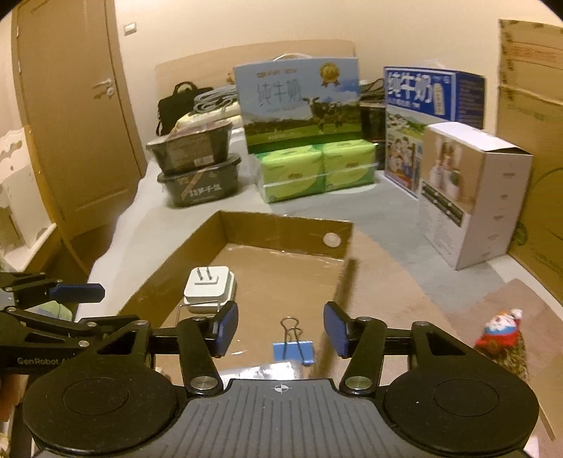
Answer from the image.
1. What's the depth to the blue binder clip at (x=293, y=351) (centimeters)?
25.3 centimeters.
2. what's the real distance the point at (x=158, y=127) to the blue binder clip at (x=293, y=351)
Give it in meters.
Close to 1.599 meters.
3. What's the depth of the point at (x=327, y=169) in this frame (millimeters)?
About 540 millimeters from the camera.
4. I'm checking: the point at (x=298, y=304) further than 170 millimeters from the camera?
Yes
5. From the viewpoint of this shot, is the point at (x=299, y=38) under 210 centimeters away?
Yes
